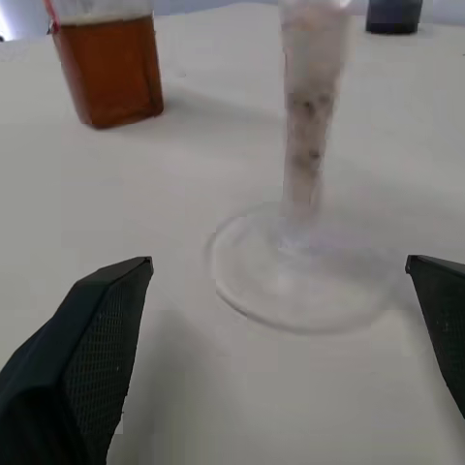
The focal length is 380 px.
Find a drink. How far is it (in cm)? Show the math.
Pixel: (109, 60)
Edges: (102, 22), (115, 125)
Span in the image = sqrt((115 - 102)^2 + (125 - 22)^2) = 104 px
Real span ≈ 6.7 cm
Depth = focal length * real span / span in the image = 380 * 6.7 / 104 = 24.5 cm
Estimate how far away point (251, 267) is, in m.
0.151
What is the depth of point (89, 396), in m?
0.064
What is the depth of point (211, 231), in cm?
17.3
